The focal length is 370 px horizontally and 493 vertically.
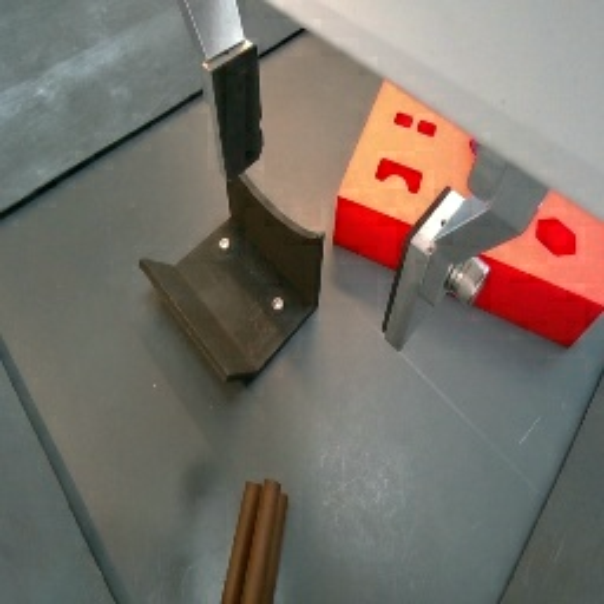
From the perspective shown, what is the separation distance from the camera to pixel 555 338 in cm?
32.7

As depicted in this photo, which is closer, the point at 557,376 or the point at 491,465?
the point at 491,465

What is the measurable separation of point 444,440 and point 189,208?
30.0 cm

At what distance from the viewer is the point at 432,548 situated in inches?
10.10

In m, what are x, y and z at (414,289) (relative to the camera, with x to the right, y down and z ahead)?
(0.037, -0.003, 0.113)

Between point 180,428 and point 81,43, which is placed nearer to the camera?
point 180,428

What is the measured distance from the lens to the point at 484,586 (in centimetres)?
24.7

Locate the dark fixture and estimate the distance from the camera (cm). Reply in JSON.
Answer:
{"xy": [237, 296], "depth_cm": 34.0}

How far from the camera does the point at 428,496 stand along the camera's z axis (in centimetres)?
27.2

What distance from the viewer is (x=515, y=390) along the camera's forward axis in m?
0.309

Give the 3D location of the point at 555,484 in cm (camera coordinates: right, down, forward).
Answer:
(19.2, 10.1, 26.9)

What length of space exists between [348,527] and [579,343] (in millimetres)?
248

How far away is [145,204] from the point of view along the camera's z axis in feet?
1.309

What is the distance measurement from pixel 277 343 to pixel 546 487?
0.735 ft

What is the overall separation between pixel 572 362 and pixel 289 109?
37.4 centimetres

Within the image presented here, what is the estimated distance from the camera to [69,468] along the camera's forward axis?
0.909ft

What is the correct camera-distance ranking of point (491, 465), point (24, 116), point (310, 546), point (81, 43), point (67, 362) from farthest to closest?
point (81, 43)
point (24, 116)
point (67, 362)
point (491, 465)
point (310, 546)

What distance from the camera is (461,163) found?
0.360m
